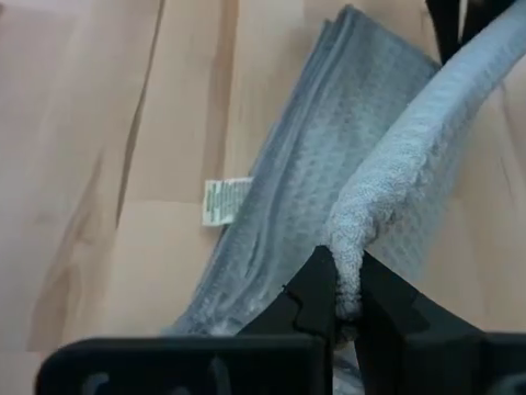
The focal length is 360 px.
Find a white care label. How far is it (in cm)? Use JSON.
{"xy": [224, 191], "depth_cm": 17.2}
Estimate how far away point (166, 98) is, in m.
0.19
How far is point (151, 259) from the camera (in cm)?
15.2
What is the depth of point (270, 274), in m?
0.16
